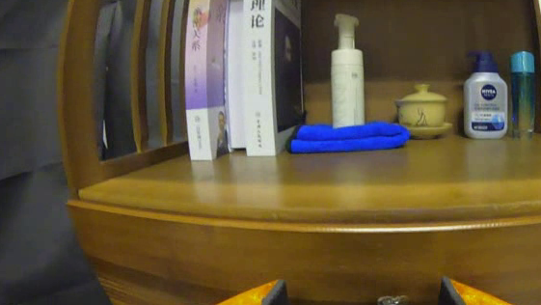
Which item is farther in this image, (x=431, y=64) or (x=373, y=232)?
(x=431, y=64)

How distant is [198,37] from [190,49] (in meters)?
0.017

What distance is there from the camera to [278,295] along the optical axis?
0.137m

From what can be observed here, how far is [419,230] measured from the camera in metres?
0.141

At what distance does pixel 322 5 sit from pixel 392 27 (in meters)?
0.125

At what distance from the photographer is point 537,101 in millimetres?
368

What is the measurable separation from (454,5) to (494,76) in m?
0.180

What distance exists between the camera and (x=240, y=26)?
0.346 meters

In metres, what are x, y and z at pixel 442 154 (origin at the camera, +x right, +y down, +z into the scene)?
(0.166, 0.002, 0.276)

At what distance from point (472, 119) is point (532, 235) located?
0.282 meters

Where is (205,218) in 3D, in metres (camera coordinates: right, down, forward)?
(-0.041, 0.044, 0.187)

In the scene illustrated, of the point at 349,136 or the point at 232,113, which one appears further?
the point at 232,113

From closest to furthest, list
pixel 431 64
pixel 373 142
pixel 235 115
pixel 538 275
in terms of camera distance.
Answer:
1. pixel 538 275
2. pixel 373 142
3. pixel 235 115
4. pixel 431 64

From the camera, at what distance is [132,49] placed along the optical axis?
1.026ft

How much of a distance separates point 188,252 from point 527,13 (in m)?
0.603

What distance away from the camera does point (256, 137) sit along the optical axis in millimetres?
345

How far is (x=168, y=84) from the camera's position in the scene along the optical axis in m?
0.367

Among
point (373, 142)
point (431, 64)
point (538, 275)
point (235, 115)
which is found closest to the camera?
point (538, 275)

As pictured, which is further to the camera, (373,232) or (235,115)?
(235,115)

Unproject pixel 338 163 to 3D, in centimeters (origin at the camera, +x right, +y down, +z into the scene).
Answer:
(6.1, 1.2, 28.2)

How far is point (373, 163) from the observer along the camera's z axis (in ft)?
0.884

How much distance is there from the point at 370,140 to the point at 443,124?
0.433ft

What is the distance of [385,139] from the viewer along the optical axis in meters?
0.326
